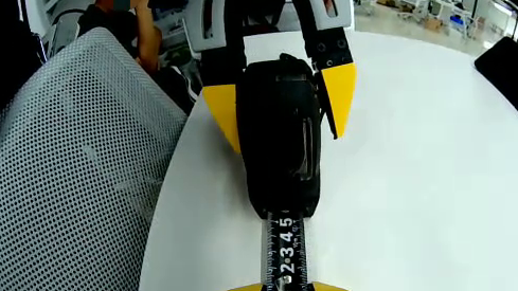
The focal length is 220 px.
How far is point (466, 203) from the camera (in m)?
0.148
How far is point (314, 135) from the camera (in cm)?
11.7
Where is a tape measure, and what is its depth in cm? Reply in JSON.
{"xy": [286, 243], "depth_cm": 12.7}
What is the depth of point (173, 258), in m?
0.134
